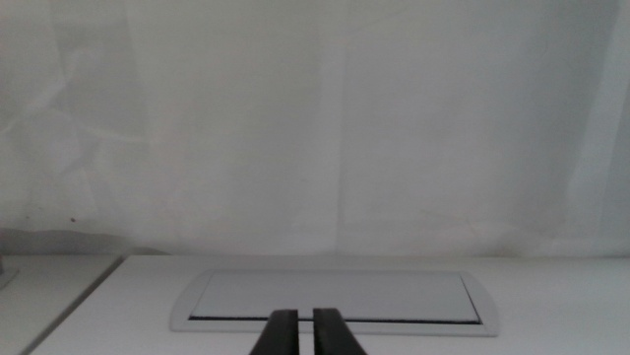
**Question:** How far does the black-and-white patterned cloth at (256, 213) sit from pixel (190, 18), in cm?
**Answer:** Can't see any black-and-white patterned cloth

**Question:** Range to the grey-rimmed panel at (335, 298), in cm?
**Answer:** 49.0 centimeters

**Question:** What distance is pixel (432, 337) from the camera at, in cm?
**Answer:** 42.4 centimeters

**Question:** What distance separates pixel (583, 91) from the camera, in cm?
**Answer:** 48.7 centimeters

